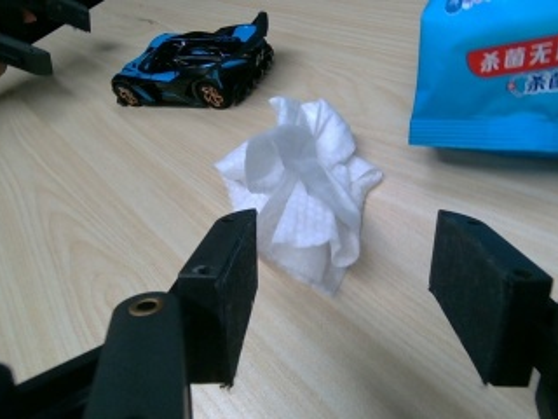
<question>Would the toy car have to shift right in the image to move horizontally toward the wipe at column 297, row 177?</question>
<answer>yes</answer>
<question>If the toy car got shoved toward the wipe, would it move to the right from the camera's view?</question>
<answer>yes</answer>
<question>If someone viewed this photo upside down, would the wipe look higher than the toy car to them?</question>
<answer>yes</answer>
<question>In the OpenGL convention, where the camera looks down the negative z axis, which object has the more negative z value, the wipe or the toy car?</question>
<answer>the toy car</answer>
